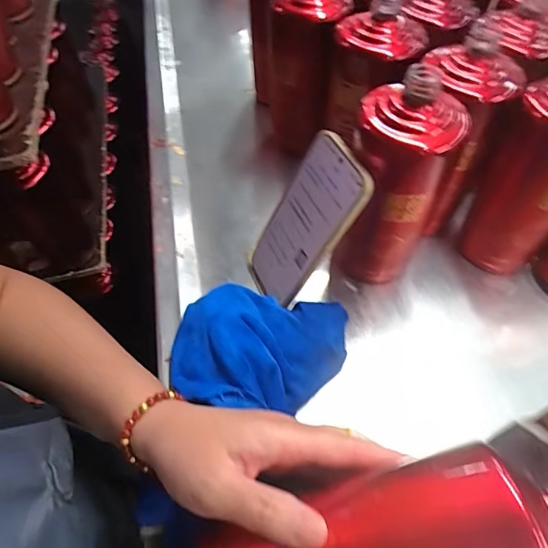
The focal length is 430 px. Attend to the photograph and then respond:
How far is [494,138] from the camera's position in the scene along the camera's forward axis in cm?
36.7

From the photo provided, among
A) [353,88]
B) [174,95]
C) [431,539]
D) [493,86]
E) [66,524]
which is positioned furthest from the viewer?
[174,95]

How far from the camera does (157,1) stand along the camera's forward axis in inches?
40.57

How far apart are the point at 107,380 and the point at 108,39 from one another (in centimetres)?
100.2

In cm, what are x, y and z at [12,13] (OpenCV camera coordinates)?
(-33.6, -33.5, 55.2)

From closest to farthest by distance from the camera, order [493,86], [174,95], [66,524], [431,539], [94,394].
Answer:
1. [431,539]
2. [66,524]
3. [94,394]
4. [493,86]
5. [174,95]

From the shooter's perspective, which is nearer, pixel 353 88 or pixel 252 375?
pixel 252 375

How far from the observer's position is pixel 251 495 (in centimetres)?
21.5

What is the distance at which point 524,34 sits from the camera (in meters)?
0.382

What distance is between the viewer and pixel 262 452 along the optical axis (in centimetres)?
24.1

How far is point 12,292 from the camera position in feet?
1.153

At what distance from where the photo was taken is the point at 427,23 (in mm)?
405

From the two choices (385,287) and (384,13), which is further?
(385,287)

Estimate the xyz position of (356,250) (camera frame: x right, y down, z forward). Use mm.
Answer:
(81, -23, 419)

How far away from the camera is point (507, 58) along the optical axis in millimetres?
365

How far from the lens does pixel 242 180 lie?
531 millimetres

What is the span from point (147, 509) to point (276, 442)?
0.337ft

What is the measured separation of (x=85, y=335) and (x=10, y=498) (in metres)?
0.129

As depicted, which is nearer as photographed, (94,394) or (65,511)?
(65,511)

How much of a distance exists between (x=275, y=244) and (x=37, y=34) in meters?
0.481

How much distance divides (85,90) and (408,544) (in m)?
0.783

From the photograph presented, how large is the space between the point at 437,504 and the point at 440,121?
247 millimetres

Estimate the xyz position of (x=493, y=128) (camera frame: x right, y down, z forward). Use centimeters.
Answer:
(18.5, -12.2, 36.1)
